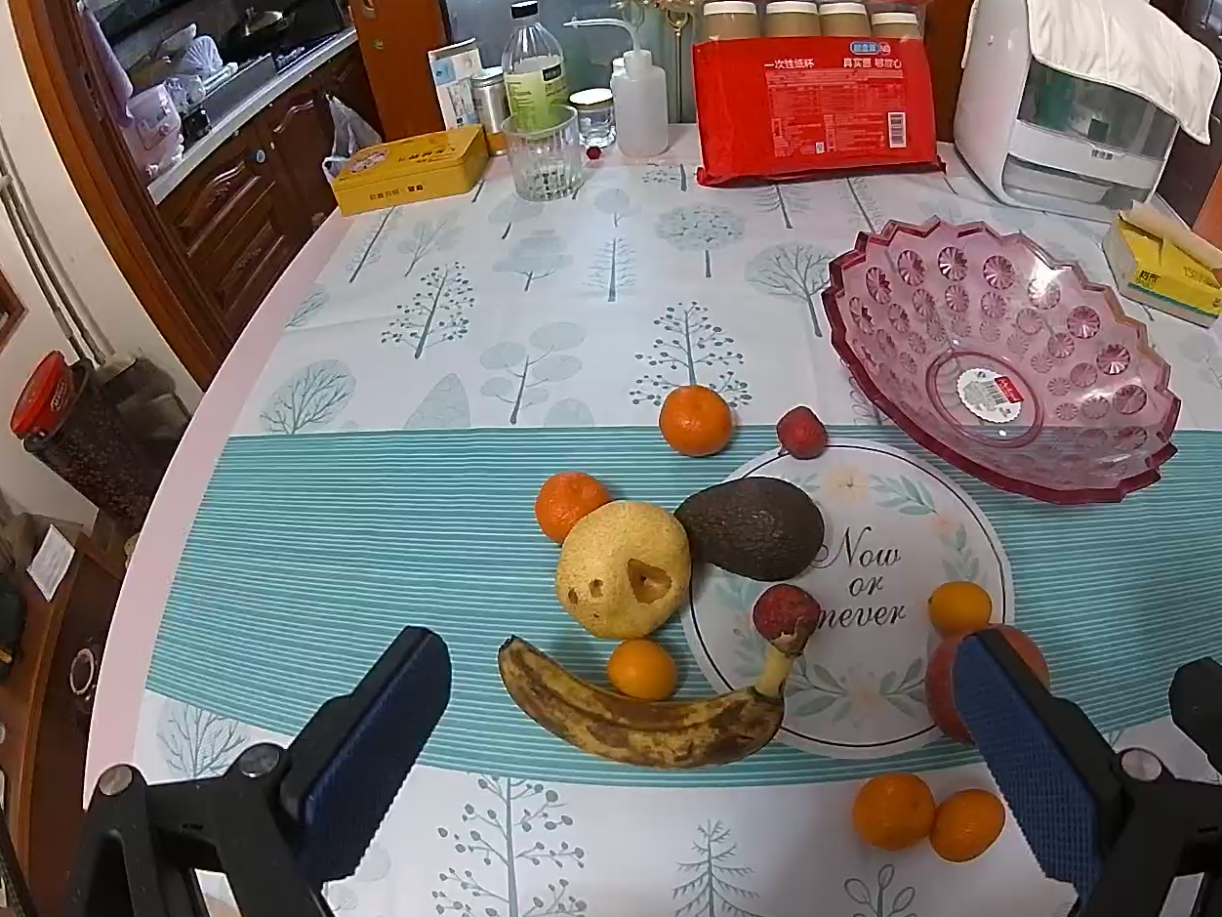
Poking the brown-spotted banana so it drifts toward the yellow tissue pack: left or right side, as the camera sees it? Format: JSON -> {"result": "left"}
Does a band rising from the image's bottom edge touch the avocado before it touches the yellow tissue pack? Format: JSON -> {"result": "yes"}
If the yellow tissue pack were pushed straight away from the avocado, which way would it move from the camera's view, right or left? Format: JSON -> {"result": "right"}
